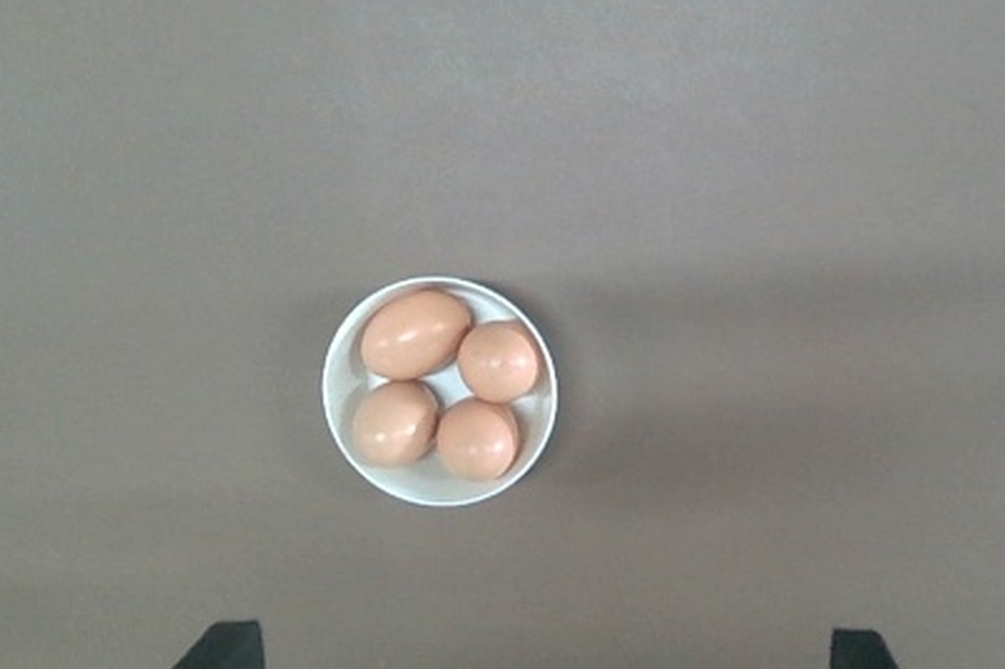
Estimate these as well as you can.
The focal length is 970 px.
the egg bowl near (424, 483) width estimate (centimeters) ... 12.2
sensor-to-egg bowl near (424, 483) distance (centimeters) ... 50.2
